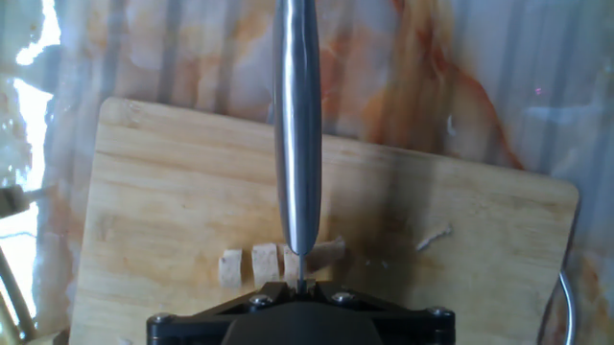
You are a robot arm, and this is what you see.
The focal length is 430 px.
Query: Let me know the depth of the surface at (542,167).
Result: Somewhere near 321mm.
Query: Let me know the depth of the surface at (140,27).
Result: Somewhere near 304mm.
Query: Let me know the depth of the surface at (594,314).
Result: Somewhere near 332mm.
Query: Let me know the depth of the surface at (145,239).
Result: Somewhere near 301mm.
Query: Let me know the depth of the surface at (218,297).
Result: Somewhere near 306mm.
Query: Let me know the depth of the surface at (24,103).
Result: Somewhere near 306mm.
